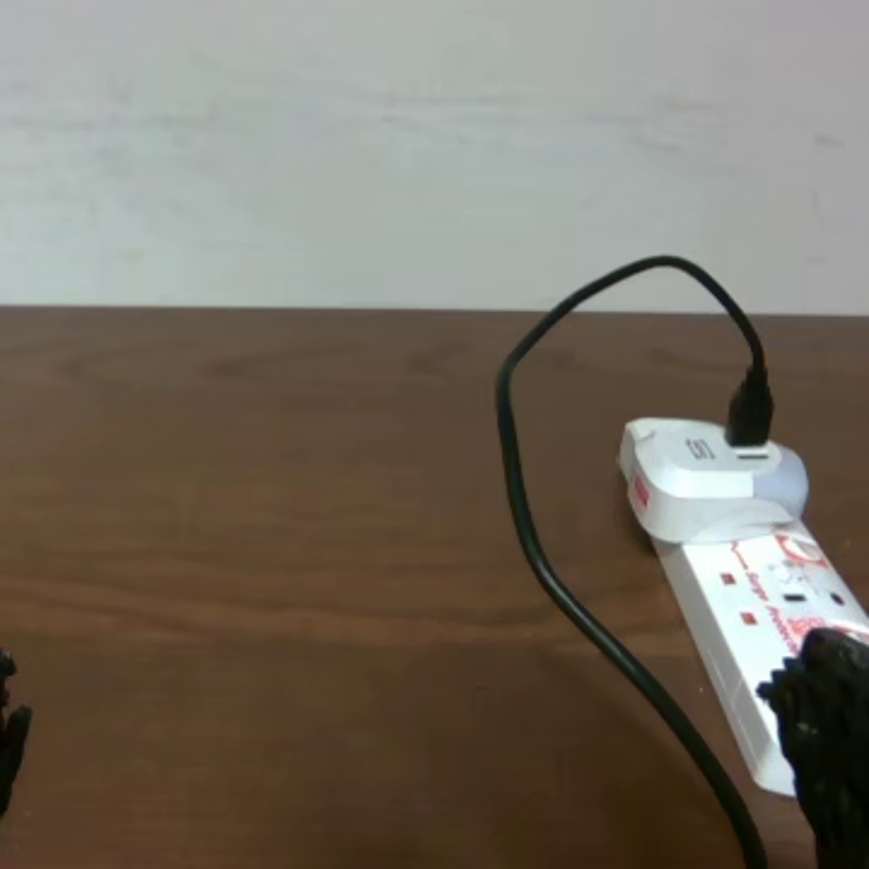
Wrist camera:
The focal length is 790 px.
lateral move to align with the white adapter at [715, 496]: right: 0.141 m
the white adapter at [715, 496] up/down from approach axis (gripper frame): down: 0.089 m
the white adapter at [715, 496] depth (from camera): 0.327 m
